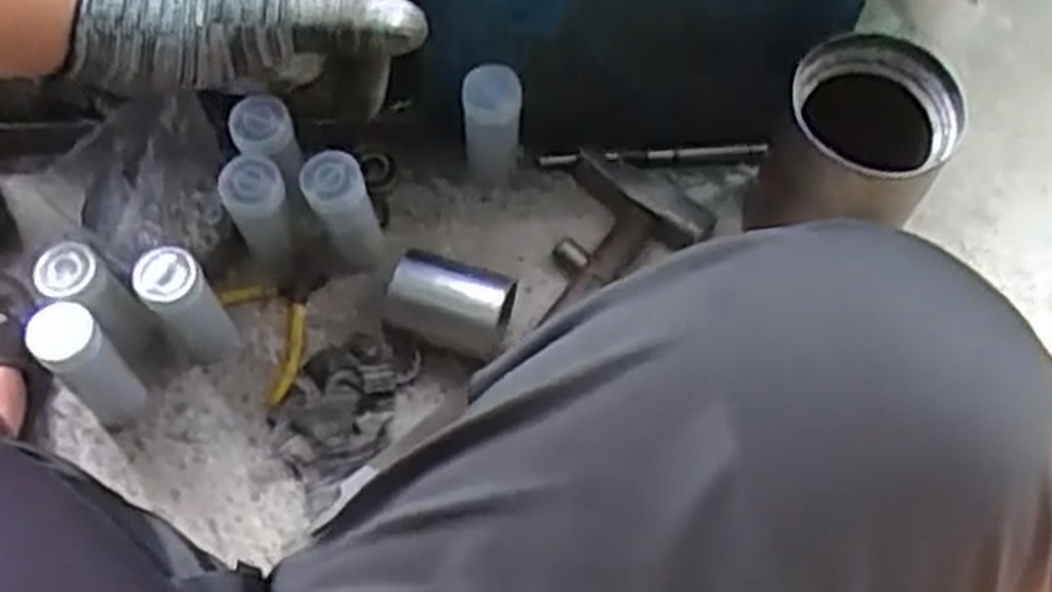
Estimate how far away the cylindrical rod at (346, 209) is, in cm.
85.0
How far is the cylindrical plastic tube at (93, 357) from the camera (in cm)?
79.1
